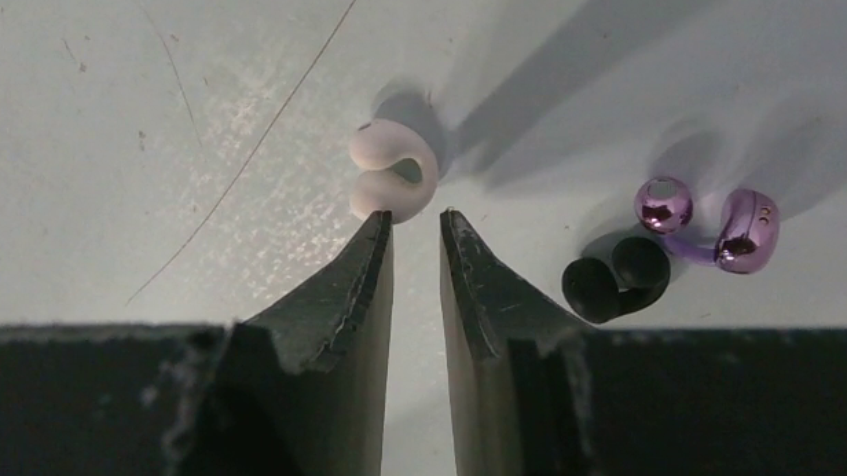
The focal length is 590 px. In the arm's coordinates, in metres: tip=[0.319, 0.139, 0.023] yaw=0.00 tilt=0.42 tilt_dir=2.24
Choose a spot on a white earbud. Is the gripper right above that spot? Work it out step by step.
White earbud: at (382, 143)
Where the gripper would land: (421, 209)
Error right in the picture ~ -0.011 m
Error up in the picture ~ 0.017 m
Picture right, in the arm's axes = (cos(yaw), sin(yaw)) = (cos(0.00), sin(0.00)) = (1.000, 0.000)
Picture up, in the arm's axes = (-sin(yaw), cos(yaw)) = (0.000, 1.000)
Move = error right * picture right + error up * picture up = -0.011 * (1.000, 0.000) + 0.017 * (0.000, 1.000) = (-0.011, 0.017) m
New position = tip + move = (0.319, 0.139) + (-0.011, 0.017) = (0.308, 0.156) m
Distance to move = sqrt((-0.011)**2 + 0.017**2) = 0.02025 m
Lined up (within 0.02 m)? 0.02025 >= 0.02, so no
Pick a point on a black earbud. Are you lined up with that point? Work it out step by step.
Black earbud: at (634, 270)
Where the gripper would land: (421, 209)
Error right in the picture ~ 0.054 m
Error up in the picture ~ -0.006 m
Picture right, in the arm's axes = (cos(yaw), sin(yaw)) = (cos(0.00), sin(0.00)) = (1.000, 0.000)
Picture up, in the arm's axes = (-sin(yaw), cos(yaw)) = (0.000, 1.000)
Move = error right * picture right + error up * picture up = 0.054 * (1.000, 0.000) + (-0.006) * (0.000, 1.000) = (0.054, -0.006) m
New position = tip + move = (0.319, 0.139) + (0.054, -0.006) = (0.373, 0.133) m
Distance to move = sqrt(0.054**2 + (-0.006)**2) = 0.054 m
Lined up (within 0.02 m)? 0.054 >= 0.02, so no
